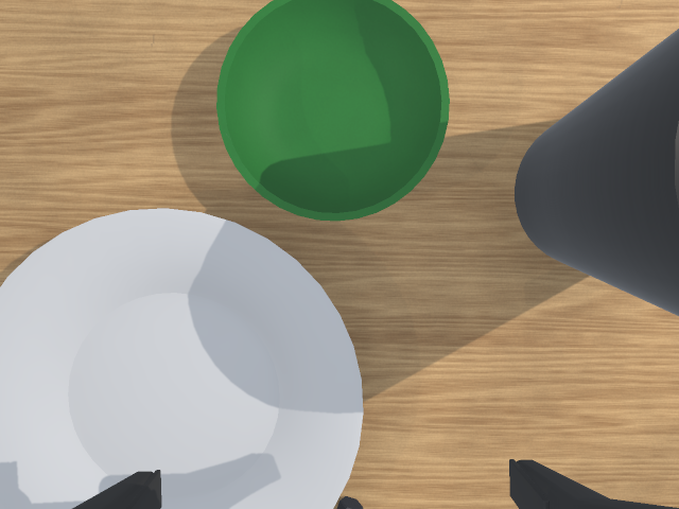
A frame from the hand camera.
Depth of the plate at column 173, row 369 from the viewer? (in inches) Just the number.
7.9
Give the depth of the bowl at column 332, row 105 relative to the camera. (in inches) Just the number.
7.6
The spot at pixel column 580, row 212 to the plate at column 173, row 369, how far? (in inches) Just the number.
6.4
